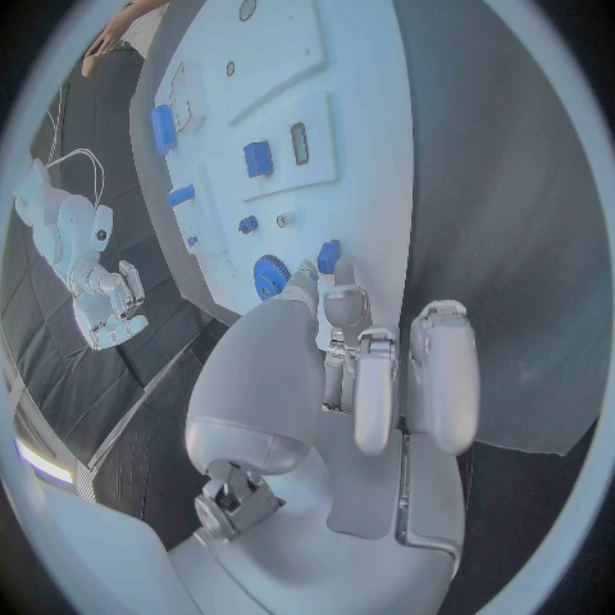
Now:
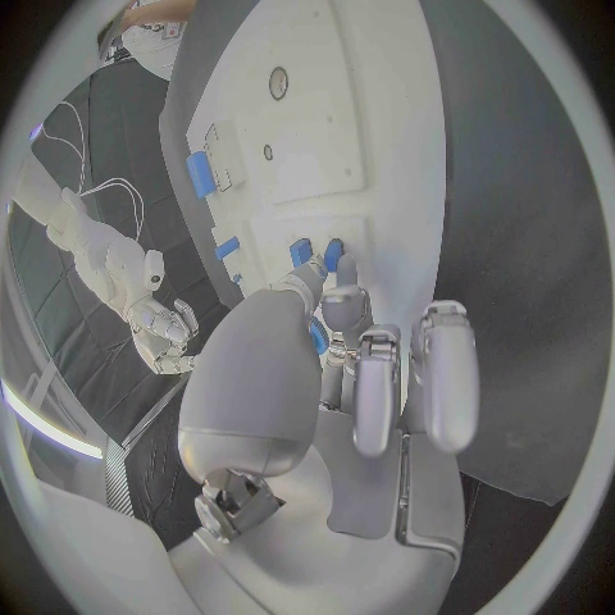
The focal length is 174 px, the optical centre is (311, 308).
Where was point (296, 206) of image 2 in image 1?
[254, 117]
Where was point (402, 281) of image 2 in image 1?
[377, 160]
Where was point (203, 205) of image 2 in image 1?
[163, 175]
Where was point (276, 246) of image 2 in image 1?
[231, 178]
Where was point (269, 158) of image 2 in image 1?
[231, 73]
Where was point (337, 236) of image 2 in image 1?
[297, 125]
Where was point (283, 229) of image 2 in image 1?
[240, 150]
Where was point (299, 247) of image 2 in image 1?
[253, 145]
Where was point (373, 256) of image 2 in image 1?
[339, 140]
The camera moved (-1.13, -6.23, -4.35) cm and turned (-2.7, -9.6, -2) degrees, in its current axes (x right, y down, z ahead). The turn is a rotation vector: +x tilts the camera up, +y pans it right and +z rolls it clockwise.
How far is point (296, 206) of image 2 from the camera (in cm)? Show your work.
Match in image 1: (254, 117)
Lens distortion: too large to triangulate
Depth ≈ 15.7 cm
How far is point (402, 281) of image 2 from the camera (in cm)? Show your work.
Match in image 1: (377, 160)
Lens distortion: too large to triangulate
Depth ≈ 12.4 cm
